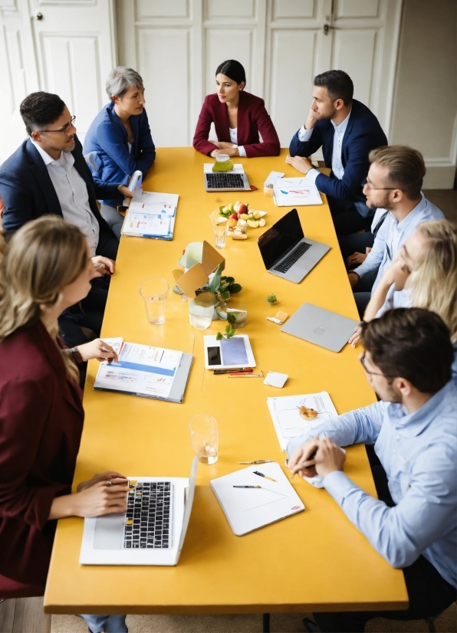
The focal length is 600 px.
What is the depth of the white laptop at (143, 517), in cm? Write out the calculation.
Edge pixels: (84, 520), (189, 520)
Physical size ≈ 27.0 cm
Size in the image = 189 − 84 = 105 px
Distance from the camera = focal length × physical size ÷ size in the image = 600 × 27.0 ÷ 105 = 154.3 cm
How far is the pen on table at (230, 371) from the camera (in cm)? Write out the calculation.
Edge pixels: (213, 372), (253, 370)
Physical size ≈ 13.8 cm
Size in the image = √((253 − 213)² + (372 − 370)²) = 40 px
Distance from the camera = focal length × physical size ÷ size in the image = 600 × 13.8 ÷ 40 = 207.0 cm
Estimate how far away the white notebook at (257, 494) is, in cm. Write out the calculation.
Edge pixels: (222, 510), (290, 482)
Physical size ≈ 19.8 cm
Size in the image = √((290 − 222)² + (510 − 482)²) = 74 px
Distance from the camera = focal length × physical size ÷ size in the image = 600 × 19.8 ÷ 74 = 160.5 cm
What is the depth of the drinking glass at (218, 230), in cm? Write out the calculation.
Edge pixels: (216, 208), (224, 247)
Physical size ≈ 18.8 cm
Size in the image = √((224 − 216)² + (247 − 208)²) = 40 px
Distance from the camera = focal length × physical size ÷ size in the image = 600 × 18.8 ÷ 40 = 282.0 cm
